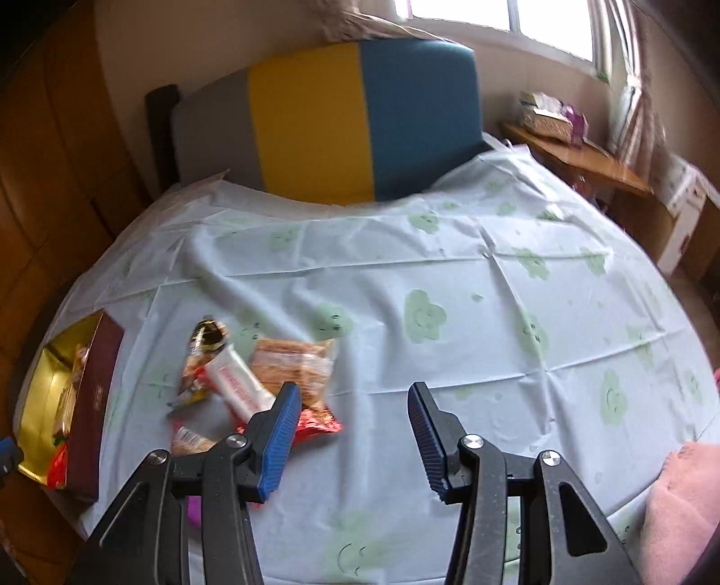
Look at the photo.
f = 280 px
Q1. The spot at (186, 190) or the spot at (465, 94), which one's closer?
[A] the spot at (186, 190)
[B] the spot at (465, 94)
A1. B

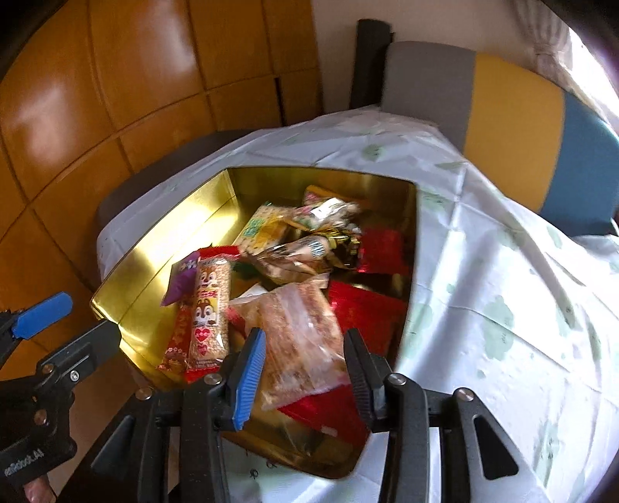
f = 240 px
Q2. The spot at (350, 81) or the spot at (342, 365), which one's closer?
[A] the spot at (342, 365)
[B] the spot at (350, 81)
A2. A

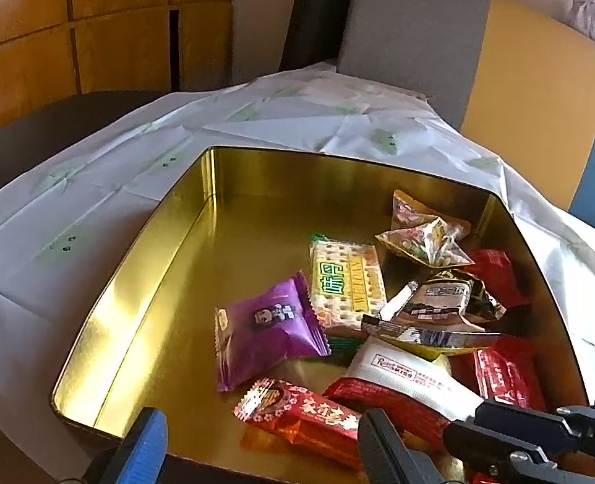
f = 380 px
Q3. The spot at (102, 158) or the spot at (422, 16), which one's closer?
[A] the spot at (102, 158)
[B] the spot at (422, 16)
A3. A

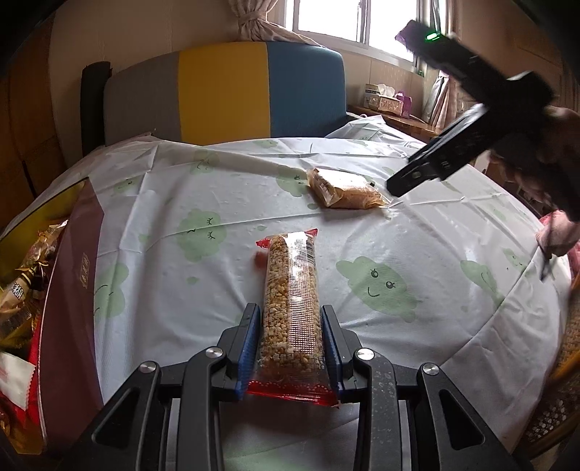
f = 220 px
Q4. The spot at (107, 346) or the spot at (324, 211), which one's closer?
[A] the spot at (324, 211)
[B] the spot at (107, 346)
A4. B

